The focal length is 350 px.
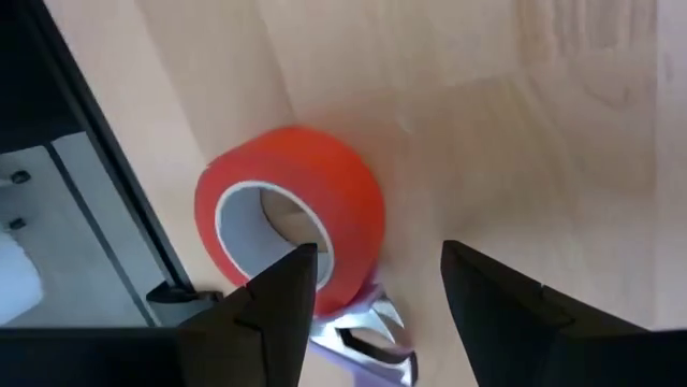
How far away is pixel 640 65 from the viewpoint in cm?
7.8

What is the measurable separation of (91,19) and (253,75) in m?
0.072

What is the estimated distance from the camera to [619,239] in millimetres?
96

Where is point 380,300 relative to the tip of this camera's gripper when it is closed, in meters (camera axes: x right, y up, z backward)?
(0.002, -0.017, -0.010)

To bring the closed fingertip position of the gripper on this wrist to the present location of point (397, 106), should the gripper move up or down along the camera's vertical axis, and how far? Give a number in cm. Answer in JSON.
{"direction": "up", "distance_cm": 4.5}

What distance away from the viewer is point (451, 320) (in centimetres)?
12.9

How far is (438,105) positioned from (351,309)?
0.071 meters

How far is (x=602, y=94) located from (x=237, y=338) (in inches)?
3.77

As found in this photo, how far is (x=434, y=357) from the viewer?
5.54 inches

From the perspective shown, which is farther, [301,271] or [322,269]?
[322,269]

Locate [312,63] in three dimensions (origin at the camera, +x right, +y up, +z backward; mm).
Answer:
(-10, 40, -106)

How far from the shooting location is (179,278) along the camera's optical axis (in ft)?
0.599

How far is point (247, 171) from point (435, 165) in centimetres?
5.7

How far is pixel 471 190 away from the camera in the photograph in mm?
105

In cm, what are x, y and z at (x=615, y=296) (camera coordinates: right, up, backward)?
(8.1, -3.0, -10.3)

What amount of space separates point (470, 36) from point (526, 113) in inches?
0.98

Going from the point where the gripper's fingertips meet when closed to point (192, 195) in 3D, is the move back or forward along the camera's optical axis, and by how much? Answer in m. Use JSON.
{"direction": "forward", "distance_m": 0.042}

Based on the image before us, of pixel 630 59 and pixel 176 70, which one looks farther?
pixel 176 70

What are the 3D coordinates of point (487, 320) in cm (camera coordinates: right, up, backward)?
(3.2, -2.8, -7.8)

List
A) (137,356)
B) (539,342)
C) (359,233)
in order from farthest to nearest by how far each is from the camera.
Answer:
(359,233) → (539,342) → (137,356)

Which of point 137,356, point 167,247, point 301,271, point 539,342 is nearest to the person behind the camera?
point 137,356

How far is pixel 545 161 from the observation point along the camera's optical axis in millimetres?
94

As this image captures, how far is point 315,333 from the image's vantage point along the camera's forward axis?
0.459 ft

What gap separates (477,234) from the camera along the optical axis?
0.111 metres

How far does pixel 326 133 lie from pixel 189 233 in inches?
3.61

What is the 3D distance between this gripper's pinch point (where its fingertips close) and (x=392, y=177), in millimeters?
25

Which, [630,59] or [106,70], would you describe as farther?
[106,70]
